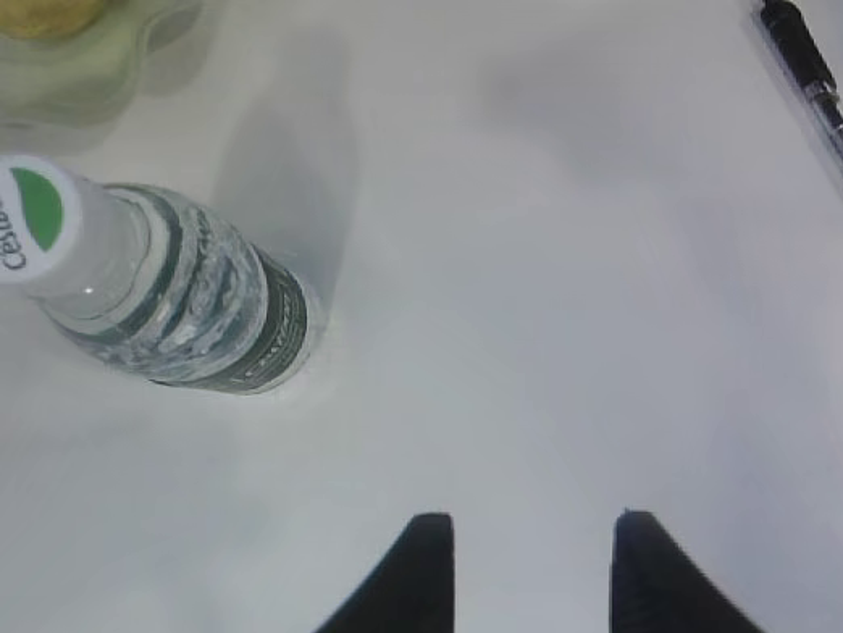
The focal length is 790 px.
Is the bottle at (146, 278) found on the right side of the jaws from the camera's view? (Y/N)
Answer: N
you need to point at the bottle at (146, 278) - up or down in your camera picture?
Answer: up
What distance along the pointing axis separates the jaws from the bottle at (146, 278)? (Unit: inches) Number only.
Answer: 4.6
